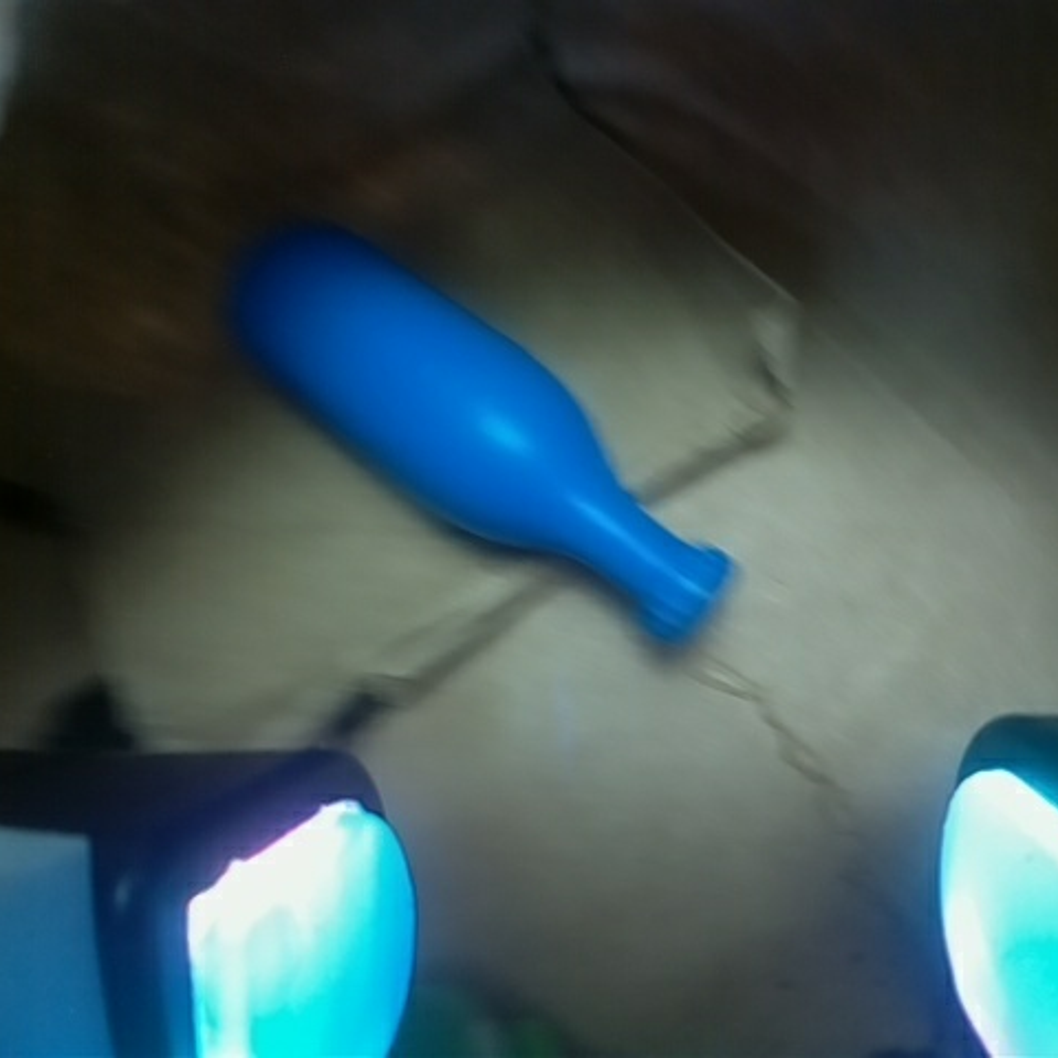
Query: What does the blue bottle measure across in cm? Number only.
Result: 3.3
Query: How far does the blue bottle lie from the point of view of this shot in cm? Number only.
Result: 12.7
